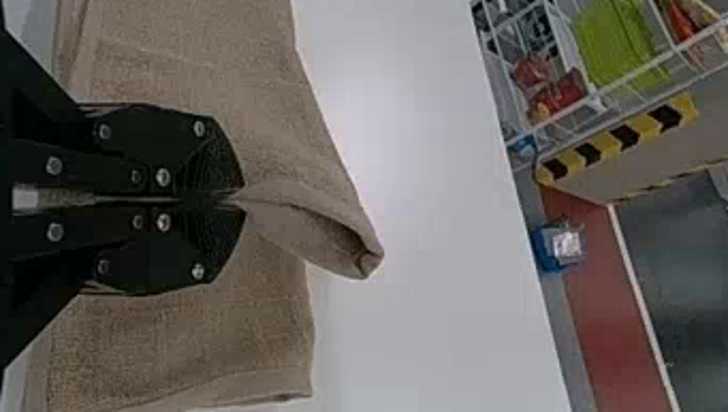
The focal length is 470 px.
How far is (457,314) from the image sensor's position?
468mm

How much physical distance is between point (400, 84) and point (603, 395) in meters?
2.56

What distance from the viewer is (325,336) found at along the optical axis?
1.205 ft

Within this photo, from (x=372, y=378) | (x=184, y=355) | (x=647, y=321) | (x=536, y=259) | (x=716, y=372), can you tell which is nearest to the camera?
(x=184, y=355)

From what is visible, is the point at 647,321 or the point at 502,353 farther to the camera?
the point at 647,321

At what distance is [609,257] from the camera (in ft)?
9.31

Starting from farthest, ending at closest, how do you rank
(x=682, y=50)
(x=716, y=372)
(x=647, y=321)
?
(x=716, y=372) → (x=647, y=321) → (x=682, y=50)

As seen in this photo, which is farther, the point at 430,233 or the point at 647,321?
the point at 647,321

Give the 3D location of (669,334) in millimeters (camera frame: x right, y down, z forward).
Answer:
(2014, 847, 2906)

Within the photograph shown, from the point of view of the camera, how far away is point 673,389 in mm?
2645

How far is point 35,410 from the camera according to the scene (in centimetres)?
24.2

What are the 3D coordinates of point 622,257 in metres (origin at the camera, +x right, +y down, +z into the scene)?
(1.707, 0.339, 2.934)

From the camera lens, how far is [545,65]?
6.014 feet

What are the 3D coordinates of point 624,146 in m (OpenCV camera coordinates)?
(1.270, -0.291, 2.153)

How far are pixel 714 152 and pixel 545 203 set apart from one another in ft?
2.96

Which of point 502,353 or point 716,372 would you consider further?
point 716,372

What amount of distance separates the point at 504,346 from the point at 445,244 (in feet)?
0.42

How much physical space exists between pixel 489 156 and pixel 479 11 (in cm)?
203.5

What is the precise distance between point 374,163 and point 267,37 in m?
0.16

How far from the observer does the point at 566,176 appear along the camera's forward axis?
7.887 ft

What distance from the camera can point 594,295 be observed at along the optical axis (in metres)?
2.64

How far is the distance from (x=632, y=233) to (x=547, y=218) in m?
1.05

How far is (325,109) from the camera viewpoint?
0.46 m
